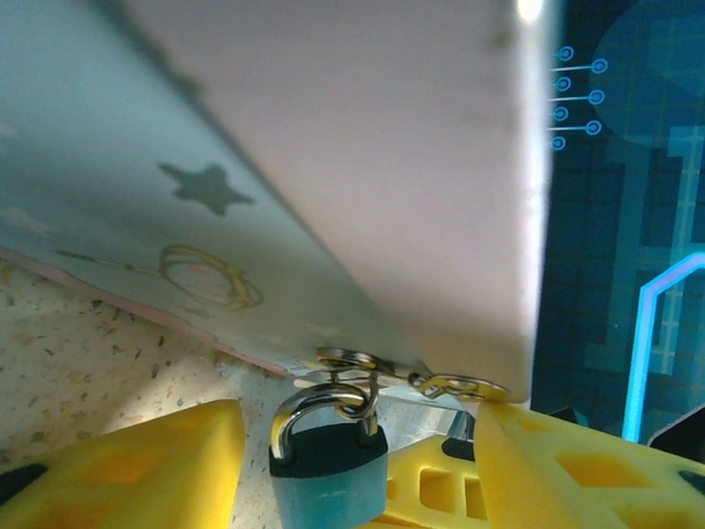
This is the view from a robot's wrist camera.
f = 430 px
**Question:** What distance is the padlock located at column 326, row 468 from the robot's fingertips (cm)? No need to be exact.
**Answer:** 1cm

